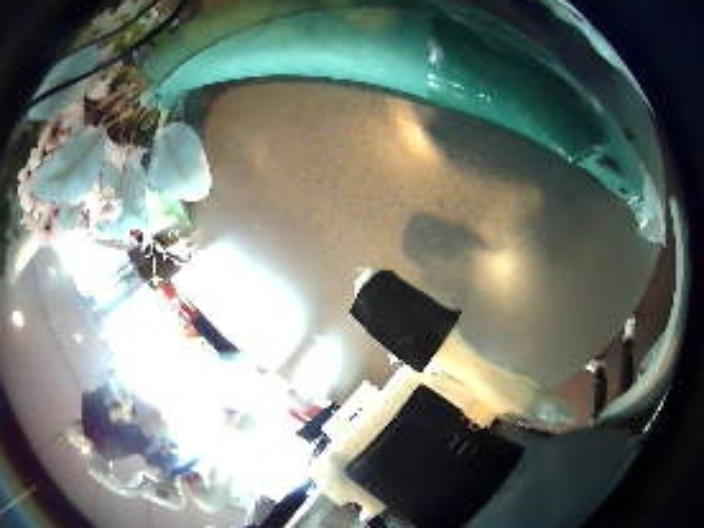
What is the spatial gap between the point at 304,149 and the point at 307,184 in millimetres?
19

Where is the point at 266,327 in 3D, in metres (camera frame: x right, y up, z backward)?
(-0.118, -0.089, -0.243)

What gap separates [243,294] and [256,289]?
0.044 metres

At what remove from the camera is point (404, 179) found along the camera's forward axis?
74 millimetres

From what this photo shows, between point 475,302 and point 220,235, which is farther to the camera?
point 220,235

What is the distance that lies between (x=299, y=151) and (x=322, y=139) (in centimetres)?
1.5

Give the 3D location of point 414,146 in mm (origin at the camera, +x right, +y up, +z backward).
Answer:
(25, 45, -65)

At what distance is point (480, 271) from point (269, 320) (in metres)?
0.226

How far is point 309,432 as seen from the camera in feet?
1.624

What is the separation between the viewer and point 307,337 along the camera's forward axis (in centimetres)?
19.7

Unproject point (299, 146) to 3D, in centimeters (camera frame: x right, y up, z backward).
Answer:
(-2.5, 5.9, -8.5)

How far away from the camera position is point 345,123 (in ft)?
0.231

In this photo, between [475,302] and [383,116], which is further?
[475,302]

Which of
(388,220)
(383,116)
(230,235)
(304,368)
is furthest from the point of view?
(304,368)

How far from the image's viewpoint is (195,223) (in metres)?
0.180

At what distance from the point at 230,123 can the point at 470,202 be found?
0.142 meters

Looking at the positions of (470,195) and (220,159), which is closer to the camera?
(470,195)

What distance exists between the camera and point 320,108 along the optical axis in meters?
0.070

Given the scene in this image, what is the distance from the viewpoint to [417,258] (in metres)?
0.091

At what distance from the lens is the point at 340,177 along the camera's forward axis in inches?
3.38

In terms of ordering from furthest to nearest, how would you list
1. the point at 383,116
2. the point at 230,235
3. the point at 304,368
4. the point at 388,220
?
the point at 304,368, the point at 230,235, the point at 388,220, the point at 383,116

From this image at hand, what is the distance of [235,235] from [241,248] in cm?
1.3

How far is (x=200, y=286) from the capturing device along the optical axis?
1.021 feet
